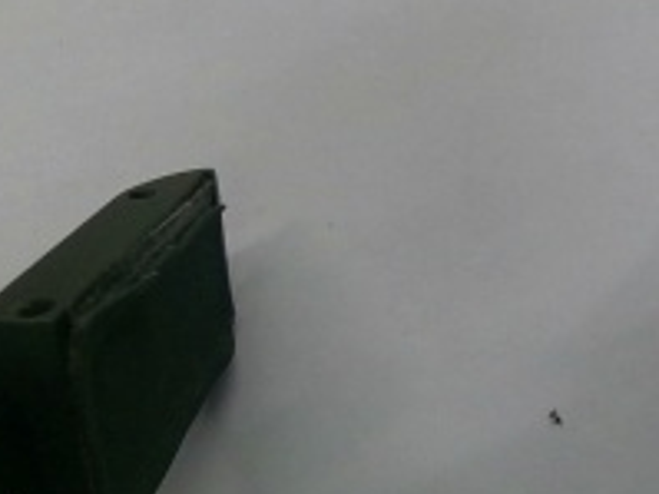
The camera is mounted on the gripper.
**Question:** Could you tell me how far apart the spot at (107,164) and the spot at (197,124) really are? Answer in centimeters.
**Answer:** around 1.5 centimeters

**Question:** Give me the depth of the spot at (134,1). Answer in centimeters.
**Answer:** around 13.5 centimeters

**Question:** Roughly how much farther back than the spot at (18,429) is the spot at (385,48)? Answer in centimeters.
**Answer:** around 5.5 centimeters

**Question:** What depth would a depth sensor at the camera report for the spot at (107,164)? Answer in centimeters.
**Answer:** around 12.2 centimeters

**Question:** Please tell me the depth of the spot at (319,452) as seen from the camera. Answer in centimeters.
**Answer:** around 9.9 centimeters

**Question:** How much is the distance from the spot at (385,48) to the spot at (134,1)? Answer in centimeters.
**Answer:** around 4.6 centimeters

